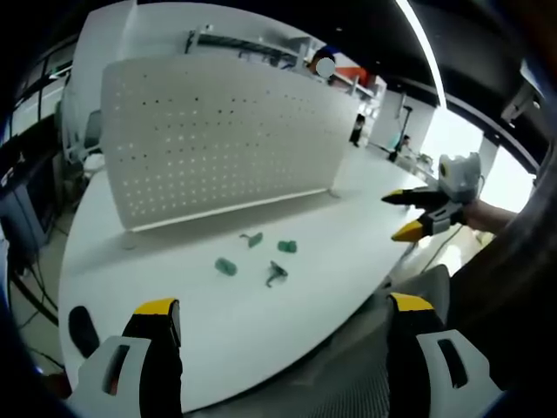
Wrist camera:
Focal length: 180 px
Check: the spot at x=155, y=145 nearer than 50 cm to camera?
Yes

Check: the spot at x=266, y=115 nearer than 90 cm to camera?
Yes

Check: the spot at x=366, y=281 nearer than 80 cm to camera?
Yes

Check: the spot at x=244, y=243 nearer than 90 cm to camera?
Yes

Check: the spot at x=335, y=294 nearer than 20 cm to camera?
No

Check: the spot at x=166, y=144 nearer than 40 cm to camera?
Yes

